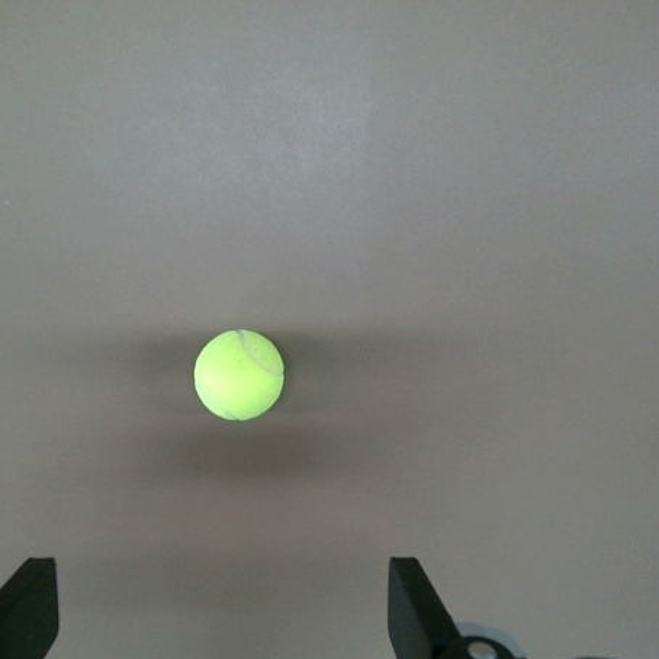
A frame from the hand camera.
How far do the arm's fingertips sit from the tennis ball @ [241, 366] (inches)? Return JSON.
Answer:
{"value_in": 9.4}
